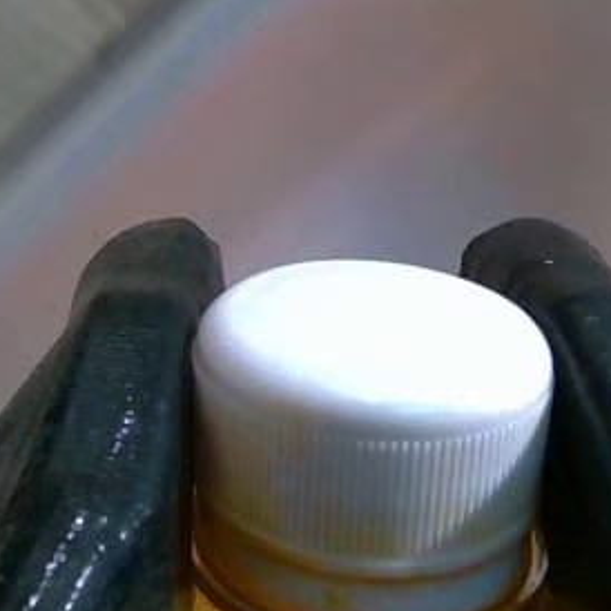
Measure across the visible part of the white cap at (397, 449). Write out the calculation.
Physical size ≈ 2.5 cm
Endpoints: (197, 449), (542, 449)
Size in pixels = 542 - 197 = 345 px
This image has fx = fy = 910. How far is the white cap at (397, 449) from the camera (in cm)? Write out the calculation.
Depth = focal length · physical size / size in pixels = 910 · 2.5 / 345 = 6.6 cm
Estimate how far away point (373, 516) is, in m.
0.063
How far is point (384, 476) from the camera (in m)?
0.062
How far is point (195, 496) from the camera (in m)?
0.069
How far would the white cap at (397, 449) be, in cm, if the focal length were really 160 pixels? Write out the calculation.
Depth = focal length · physical size / size in pixels = 160 · 2.5 / 345 = 1.2 cm
